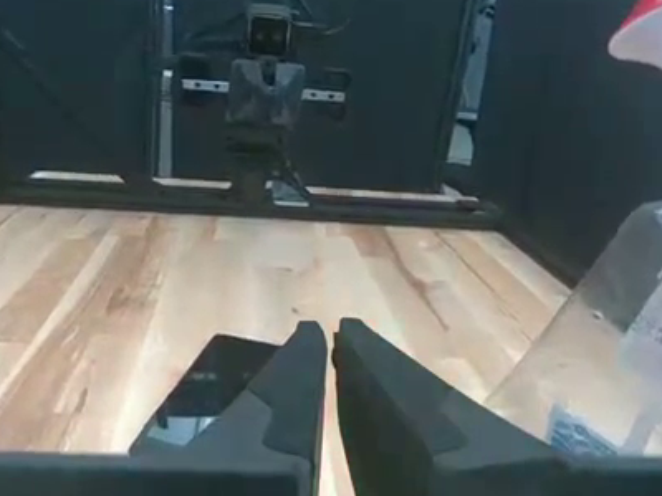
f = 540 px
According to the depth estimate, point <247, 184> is 0.73 metres from the camera.
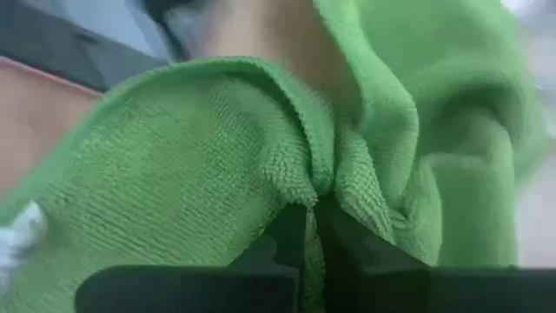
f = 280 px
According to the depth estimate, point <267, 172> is 0.10 metres from the camera.
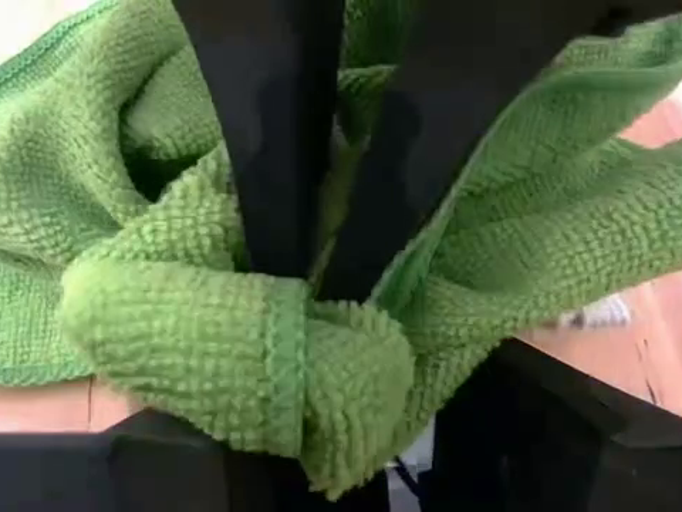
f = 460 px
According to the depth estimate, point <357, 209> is 0.07 metres from the camera.
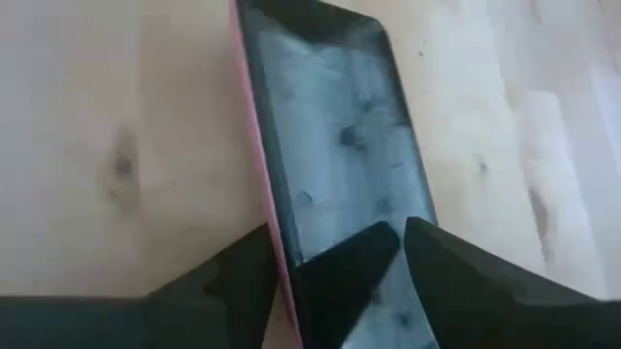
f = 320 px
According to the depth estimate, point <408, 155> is 0.11 metres from the camera.
